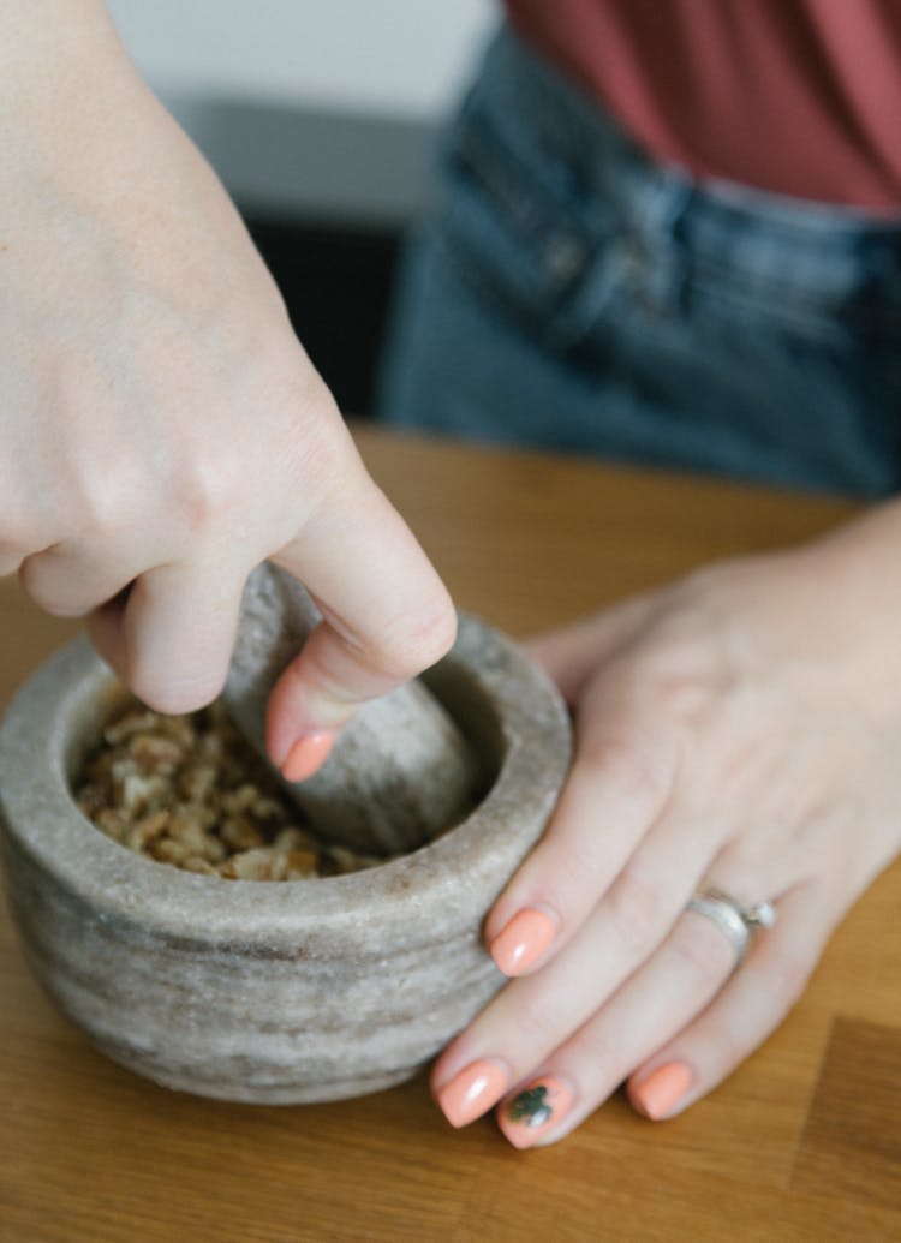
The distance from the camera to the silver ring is 54.5 cm.
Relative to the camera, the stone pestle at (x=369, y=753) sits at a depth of 52.6 cm.
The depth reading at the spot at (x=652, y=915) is 53.1 cm.
